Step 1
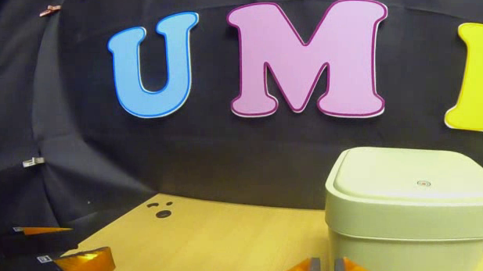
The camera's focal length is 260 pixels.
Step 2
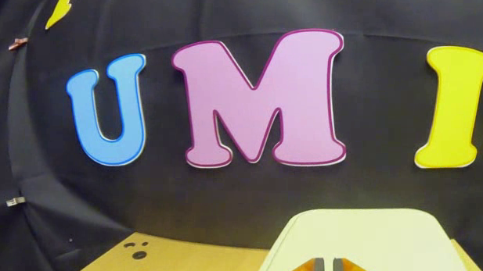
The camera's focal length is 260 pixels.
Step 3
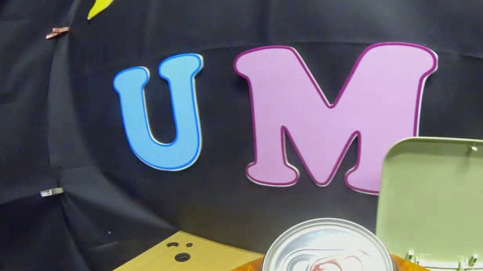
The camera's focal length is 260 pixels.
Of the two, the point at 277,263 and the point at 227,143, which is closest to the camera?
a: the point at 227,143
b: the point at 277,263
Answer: b: the point at 277,263
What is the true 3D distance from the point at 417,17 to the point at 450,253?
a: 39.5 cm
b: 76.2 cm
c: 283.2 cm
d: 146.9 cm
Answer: a: 39.5 cm
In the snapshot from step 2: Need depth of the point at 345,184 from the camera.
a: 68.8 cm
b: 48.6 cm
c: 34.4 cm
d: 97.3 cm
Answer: b: 48.6 cm
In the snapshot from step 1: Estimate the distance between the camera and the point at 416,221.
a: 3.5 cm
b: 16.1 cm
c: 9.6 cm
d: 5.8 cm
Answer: b: 16.1 cm
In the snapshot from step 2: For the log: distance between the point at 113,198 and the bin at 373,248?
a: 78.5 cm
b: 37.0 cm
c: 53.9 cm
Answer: a: 78.5 cm
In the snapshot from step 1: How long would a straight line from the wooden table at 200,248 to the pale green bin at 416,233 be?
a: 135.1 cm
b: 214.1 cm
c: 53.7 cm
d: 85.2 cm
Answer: c: 53.7 cm
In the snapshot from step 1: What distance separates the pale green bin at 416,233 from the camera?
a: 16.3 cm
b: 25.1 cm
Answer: a: 16.3 cm
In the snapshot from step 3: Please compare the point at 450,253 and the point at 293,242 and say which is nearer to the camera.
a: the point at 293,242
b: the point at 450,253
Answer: a: the point at 293,242
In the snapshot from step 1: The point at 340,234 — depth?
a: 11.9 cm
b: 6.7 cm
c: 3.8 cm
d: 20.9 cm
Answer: d: 20.9 cm
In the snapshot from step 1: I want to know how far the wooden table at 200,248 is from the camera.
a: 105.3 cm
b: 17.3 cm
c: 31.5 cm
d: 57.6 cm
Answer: d: 57.6 cm
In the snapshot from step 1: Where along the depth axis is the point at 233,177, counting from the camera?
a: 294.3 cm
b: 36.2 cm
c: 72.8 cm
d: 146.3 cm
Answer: c: 72.8 cm
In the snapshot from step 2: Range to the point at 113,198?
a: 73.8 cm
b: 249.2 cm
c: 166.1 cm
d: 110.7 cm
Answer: a: 73.8 cm
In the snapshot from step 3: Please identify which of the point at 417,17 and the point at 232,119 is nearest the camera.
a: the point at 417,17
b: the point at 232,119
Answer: a: the point at 417,17
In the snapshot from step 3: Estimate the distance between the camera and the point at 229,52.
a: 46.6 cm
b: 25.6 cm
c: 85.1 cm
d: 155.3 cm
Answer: a: 46.6 cm
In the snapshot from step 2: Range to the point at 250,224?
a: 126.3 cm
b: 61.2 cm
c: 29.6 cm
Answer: b: 61.2 cm
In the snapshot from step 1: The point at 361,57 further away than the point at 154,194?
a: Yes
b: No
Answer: b: No
